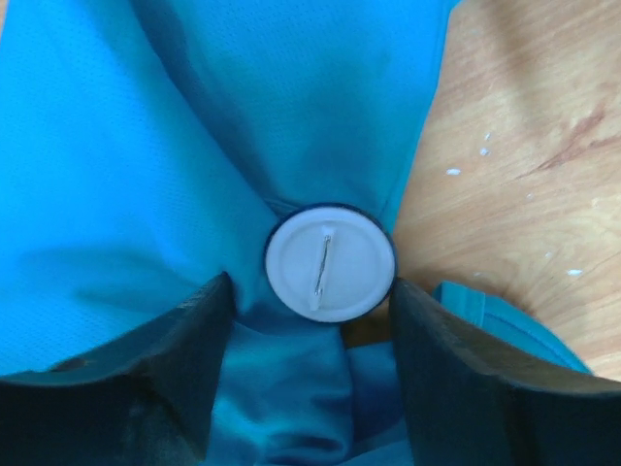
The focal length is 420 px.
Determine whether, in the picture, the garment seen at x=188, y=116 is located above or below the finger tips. Above
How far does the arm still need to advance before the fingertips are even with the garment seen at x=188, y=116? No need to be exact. 25 millimeters
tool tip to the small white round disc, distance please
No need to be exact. 23 millimeters
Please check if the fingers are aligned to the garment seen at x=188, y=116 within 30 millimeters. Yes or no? No
